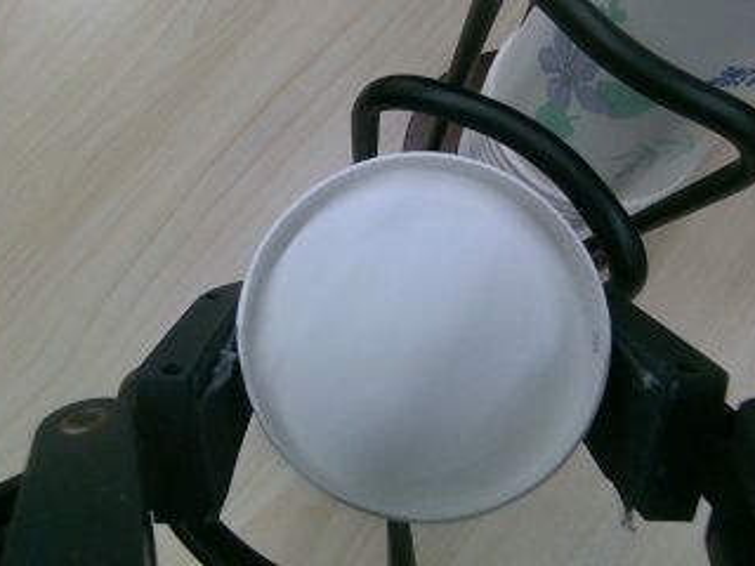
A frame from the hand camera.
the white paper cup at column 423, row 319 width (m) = 0.05
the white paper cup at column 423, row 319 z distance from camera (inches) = 3
